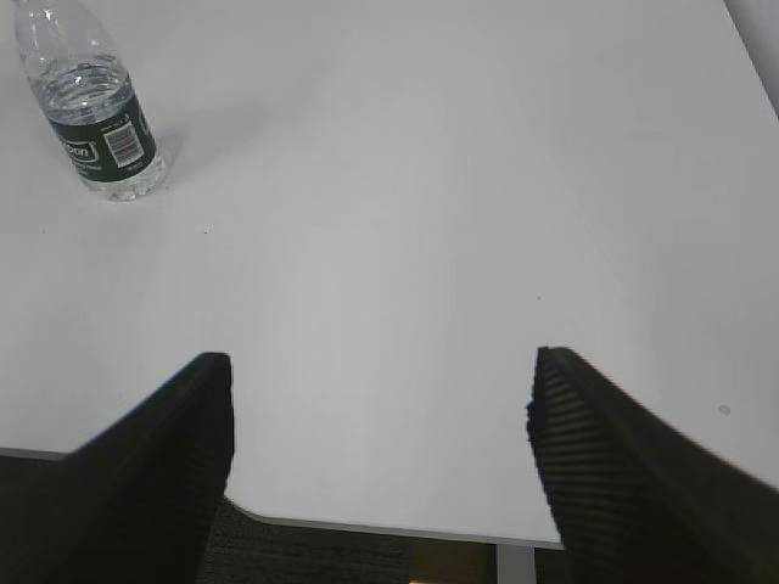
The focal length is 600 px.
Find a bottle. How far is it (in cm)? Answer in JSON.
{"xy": [101, 116], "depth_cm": 37.9}
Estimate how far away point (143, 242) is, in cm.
41.7
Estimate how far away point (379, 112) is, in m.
0.505
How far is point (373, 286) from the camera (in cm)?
40.6
